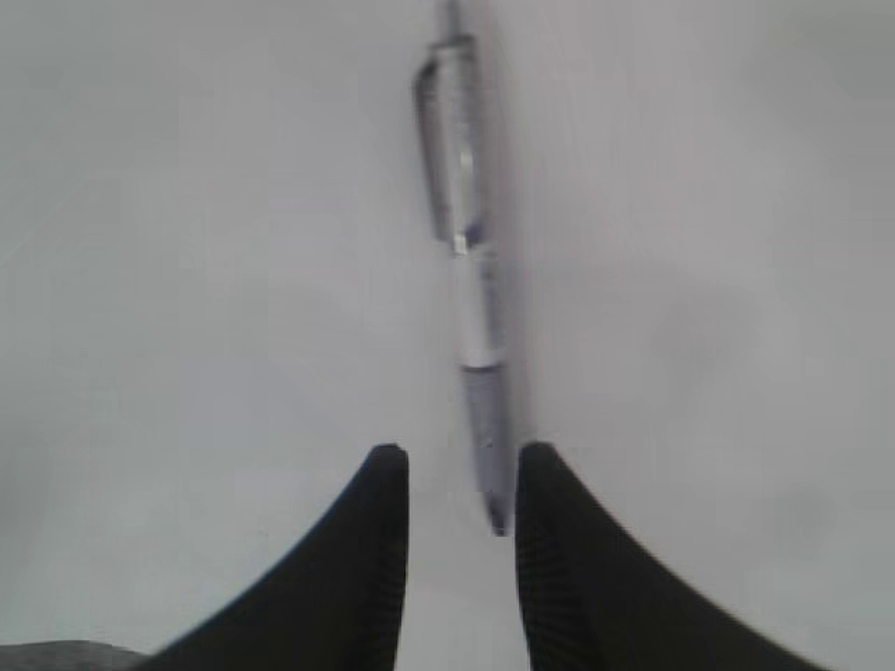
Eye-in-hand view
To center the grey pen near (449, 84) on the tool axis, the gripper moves 2 mm to the left and 64 mm up.
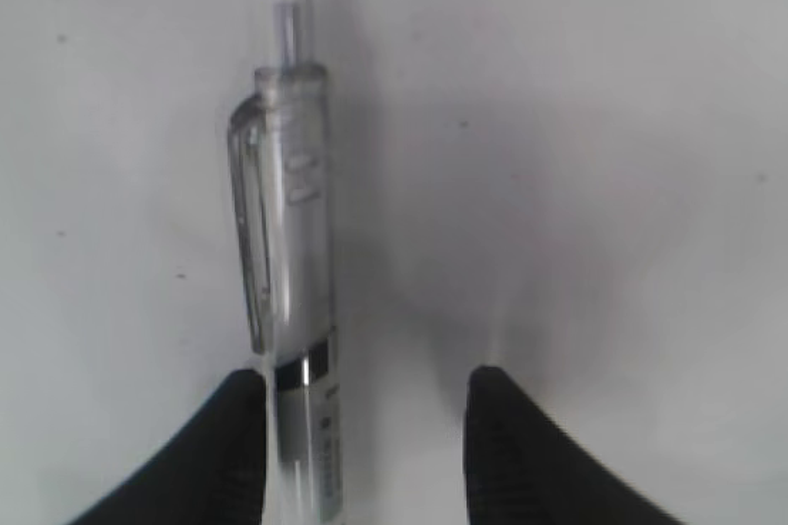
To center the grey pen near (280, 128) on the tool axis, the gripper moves 13 mm to the left and 50 mm up.
